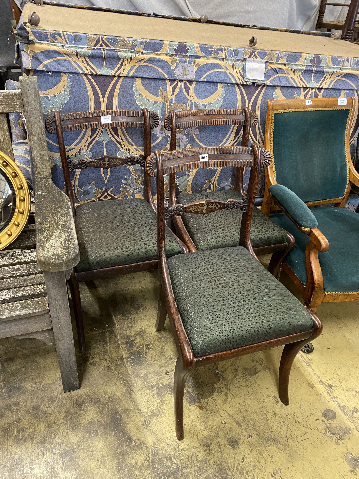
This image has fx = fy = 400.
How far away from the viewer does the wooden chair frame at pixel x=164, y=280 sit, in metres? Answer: approx. 1.40 metres
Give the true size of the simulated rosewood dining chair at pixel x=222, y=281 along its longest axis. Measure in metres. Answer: approx. 0.88 metres
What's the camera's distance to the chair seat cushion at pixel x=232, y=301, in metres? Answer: approx. 1.27 metres
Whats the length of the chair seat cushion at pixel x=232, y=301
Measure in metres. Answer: approx. 0.48 metres
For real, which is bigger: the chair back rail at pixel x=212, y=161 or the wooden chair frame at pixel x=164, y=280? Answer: the wooden chair frame
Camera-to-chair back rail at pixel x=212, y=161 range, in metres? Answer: approx. 1.38 metres
